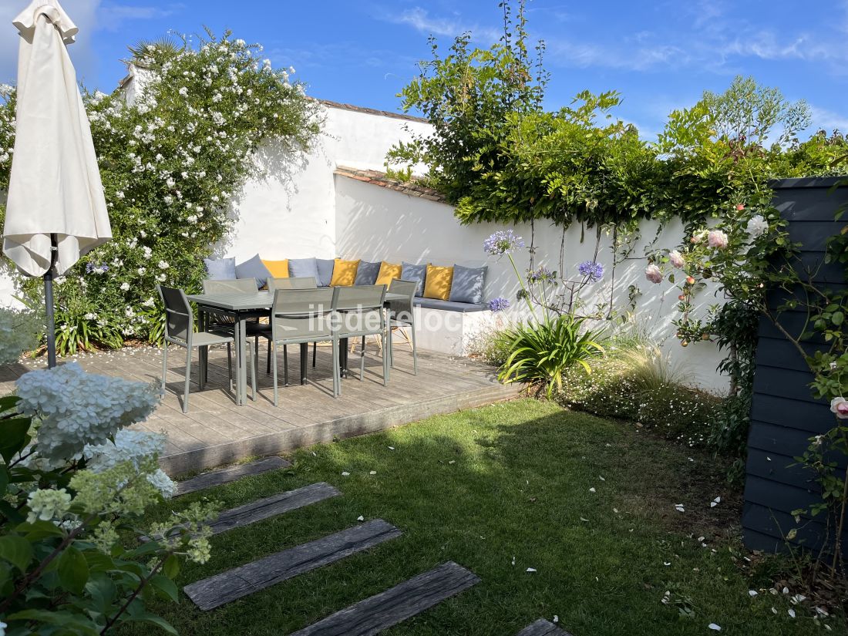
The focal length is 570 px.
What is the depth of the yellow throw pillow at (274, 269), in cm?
867.2
